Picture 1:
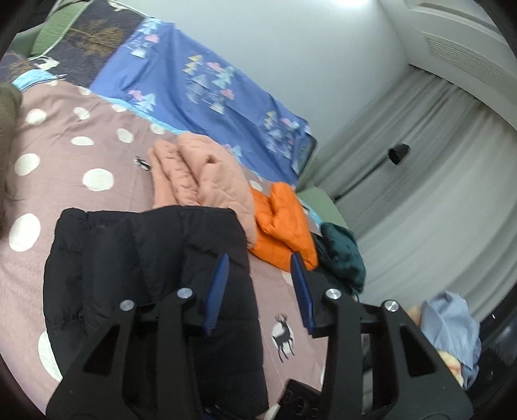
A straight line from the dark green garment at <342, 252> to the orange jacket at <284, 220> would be twenty-six centimetres long.
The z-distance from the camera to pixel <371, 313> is seven centimetres.
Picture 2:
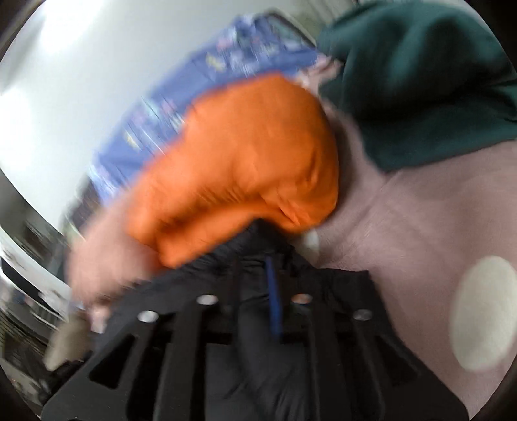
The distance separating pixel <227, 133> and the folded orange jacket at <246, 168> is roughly five centimetres.
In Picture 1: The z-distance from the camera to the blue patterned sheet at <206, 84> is ninety centimetres.
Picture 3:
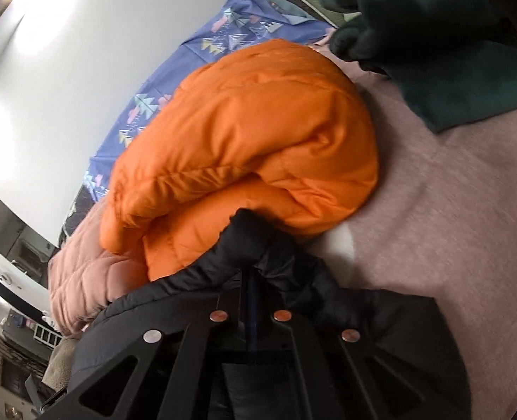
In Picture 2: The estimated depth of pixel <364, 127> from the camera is fifteen centimetres.
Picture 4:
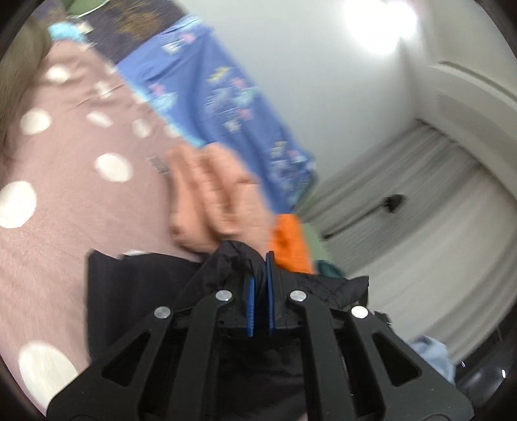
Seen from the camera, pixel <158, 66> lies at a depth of sixty-four centimetres.
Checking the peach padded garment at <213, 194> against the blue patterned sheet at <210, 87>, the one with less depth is the peach padded garment.
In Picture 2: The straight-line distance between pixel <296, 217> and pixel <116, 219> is twenty-four centimetres.
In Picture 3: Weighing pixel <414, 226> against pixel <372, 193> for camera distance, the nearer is pixel <414, 226>.
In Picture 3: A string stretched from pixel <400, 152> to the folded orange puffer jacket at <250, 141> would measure eight centimetres.
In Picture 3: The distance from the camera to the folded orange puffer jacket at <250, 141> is nine centimetres.
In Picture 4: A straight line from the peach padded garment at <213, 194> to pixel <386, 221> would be one hundred forty-five centimetres long.
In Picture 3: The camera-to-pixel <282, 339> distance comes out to seven centimetres.
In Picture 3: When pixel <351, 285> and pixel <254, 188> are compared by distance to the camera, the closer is pixel <351, 285>.
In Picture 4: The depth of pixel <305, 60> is one hundred three centimetres.
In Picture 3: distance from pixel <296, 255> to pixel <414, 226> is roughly six centimetres
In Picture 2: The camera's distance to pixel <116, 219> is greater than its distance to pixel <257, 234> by nine centimetres.
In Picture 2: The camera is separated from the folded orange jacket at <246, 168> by fifteen centimetres.
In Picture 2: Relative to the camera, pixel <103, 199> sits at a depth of ninety-six centimetres.
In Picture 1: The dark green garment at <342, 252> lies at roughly fifty-nine centimetres from the camera.
